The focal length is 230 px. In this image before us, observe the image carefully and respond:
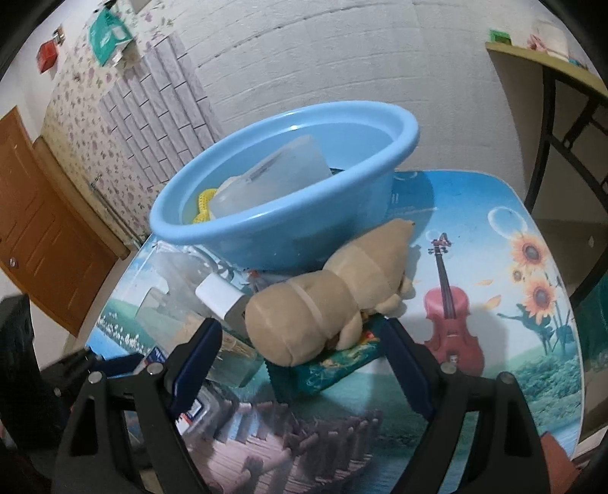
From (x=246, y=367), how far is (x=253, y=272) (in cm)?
6.8

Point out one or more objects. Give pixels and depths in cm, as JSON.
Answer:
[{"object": "tan plush toy", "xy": [341, 301], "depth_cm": 11.9}, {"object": "desk", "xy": [494, 342], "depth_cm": 10.8}, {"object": "round light-blue plastic basin", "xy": [304, 227], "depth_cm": 13.7}]

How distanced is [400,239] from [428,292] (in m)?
0.053

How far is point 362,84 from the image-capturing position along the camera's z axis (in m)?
0.505

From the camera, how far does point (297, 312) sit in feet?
0.360

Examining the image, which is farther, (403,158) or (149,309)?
(149,309)

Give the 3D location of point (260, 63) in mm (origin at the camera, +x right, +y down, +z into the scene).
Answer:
(-121, -569, 504)

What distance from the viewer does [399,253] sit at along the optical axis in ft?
0.429

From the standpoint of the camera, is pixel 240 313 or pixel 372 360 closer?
pixel 372 360

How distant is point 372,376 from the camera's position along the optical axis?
12.7cm

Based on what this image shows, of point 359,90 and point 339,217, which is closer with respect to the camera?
point 339,217

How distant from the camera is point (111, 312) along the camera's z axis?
0.267 metres

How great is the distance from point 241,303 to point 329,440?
4.26 inches

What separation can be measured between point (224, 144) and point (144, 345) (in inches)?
10.51

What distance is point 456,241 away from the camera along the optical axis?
172 millimetres

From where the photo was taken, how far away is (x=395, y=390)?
116 mm

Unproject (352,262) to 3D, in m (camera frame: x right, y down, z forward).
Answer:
(0.028, 0.003, 0.129)

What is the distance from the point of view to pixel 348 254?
132 mm
